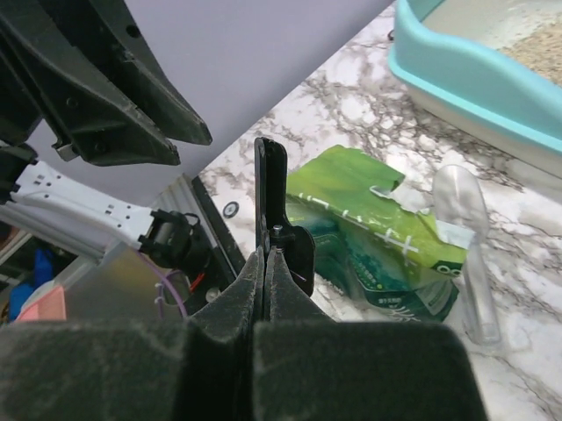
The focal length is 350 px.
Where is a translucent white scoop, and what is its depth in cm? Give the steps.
Location: (459, 203)
Edge pixels: (448, 166), (497, 344)
Span in the image = √((497 − 448)² + (344 − 166)²) = 185 px
Actual span ≈ 24.3 cm
Distance = focal length × actual span / span in the image = 350 × 24.3 / 185 = 46.0 cm
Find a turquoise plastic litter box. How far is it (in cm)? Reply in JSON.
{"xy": [455, 74], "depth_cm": 44.6}
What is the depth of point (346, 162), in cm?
42.8
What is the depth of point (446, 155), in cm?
53.8
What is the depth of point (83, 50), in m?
0.205
